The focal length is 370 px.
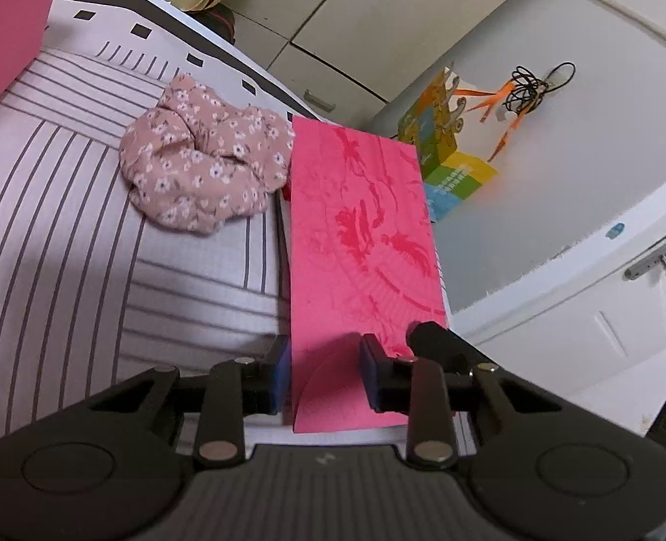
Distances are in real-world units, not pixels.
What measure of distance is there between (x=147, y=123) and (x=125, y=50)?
0.376 feet

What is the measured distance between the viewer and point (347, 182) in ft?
0.649

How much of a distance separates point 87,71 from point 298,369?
0.214 m

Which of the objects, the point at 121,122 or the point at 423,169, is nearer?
the point at 121,122

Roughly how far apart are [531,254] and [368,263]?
18.42 inches

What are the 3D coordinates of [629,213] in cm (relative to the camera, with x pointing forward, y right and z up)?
(41.8, 45.4, 8.2)

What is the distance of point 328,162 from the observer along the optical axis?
197 millimetres

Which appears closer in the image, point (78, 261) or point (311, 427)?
point (78, 261)

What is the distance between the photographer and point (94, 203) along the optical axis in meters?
0.141

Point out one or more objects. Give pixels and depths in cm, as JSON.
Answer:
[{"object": "flat pink box lid", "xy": [359, 251], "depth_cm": 18.7}, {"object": "crumpled pink floral cloth", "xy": [204, 167], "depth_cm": 14.1}, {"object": "striped bed", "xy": [49, 231], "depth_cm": 12.1}]

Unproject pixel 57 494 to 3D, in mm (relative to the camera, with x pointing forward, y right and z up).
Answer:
(40, -46, -39)

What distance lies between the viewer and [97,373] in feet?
0.376

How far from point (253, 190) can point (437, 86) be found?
64.0cm

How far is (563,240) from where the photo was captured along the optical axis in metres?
0.498

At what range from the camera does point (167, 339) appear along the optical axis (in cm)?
14.1

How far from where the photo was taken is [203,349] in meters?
0.151

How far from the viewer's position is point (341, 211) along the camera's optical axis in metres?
0.191

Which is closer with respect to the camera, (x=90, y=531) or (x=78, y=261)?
(x=90, y=531)
